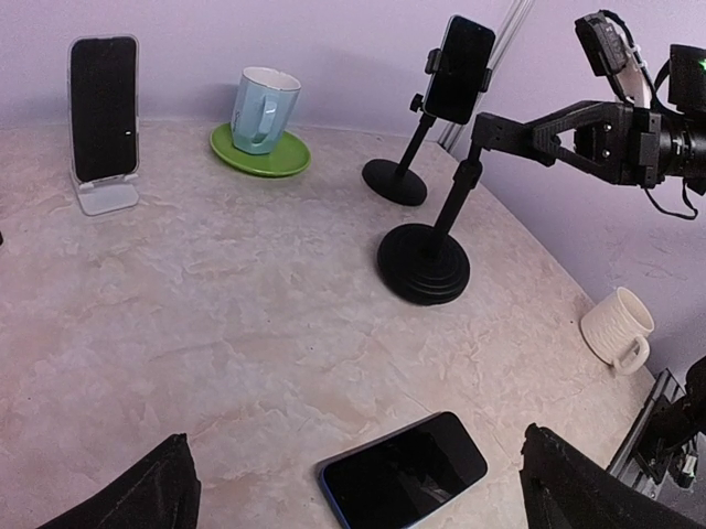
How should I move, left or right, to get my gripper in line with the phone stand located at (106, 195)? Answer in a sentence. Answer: From the hand's current position, the phone stand located at (106, 195) is to the left.
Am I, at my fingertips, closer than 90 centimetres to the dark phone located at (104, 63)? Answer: Yes.
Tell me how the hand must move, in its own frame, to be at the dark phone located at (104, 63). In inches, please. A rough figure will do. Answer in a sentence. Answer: The fingertips will meet the dark phone located at (104, 63) after a gripper-frame move of 10 inches to the left, 5 inches up and 11 inches forward.
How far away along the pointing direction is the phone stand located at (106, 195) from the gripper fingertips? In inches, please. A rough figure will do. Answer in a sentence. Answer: The approach-axis offset between the TCP and the phone stand located at (106, 195) is 12 inches.
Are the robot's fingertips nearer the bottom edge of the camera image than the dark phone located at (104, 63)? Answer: Yes.
